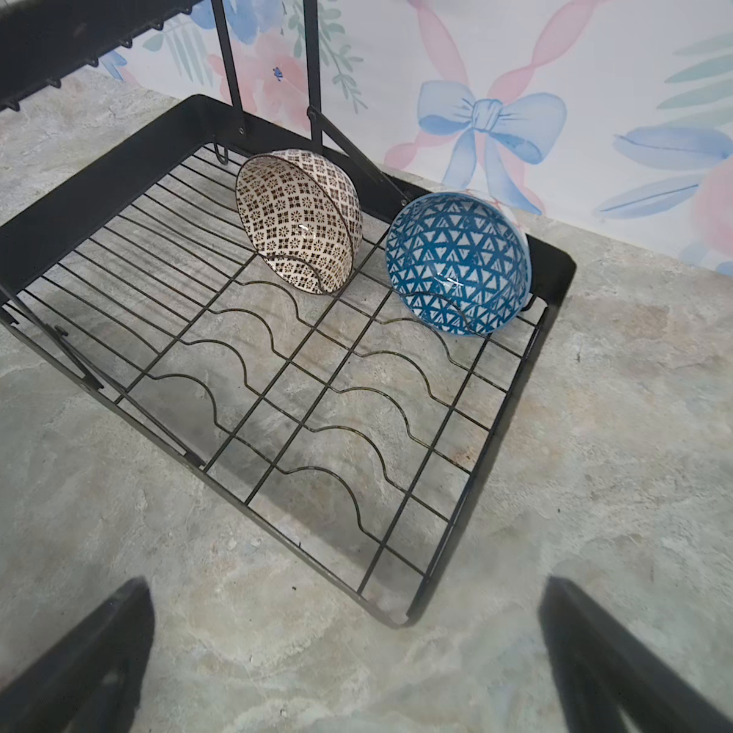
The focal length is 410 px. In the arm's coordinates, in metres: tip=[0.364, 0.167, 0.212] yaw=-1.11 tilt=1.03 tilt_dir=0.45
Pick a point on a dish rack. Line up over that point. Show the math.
Dish rack: at (333, 413)
Going straight down, the gripper lands at: (336, 627)
Error right in the picture ≈ -0.005 m
Error up in the picture ≈ 0.136 m
Picture right, in the arm's axes = (cos(yaw), sin(yaw)) = (cos(-1.11), sin(-1.11)) = (0.445, -0.896)
Picture up, in the arm's axes = (-sin(yaw), cos(yaw)) = (0.896, 0.445)
Move = error right × picture right + error up × picture up = -0.005 × (0.445, -0.896) + 0.136 × (0.896, 0.445) = (0.120, 0.065) m
Goal = tip + move = (0.364, 0.167) + (0.120, 0.065) = (0.484, 0.232) m
Distance to move = √(0.120² + 0.065²) = 0.136 m
Lined up to begin with (within 0.02 m)? 0.136 ≥ 0.02, so no
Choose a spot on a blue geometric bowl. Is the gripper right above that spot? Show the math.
Blue geometric bowl: at (459, 255)
Going straight down, the gripper lands at: (336, 627)
Error right in the picture ≈ 0.093 m
Error up in the picture ≈ 0.231 m
Picture right, in the arm's axes = (cos(yaw), sin(yaw)) = (cos(-1.11), sin(-1.11)) = (0.445, -0.896)
Picture up, in the arm's axes = (-sin(yaw), cos(yaw)) = (0.896, 0.445)
Move = error right × picture right + error up × picture up = 0.093 × (0.445, -0.896) + 0.231 × (0.896, 0.445) = (0.248, 0.019) m
Goal = tip + move = (0.364, 0.167) + (0.248, 0.019) = (0.612, 0.186) m
Distance to move = √(0.248² + 0.019²) = 0.249 m
Lined up (within 0.02 m)? 0.249 ≥ 0.02, so no
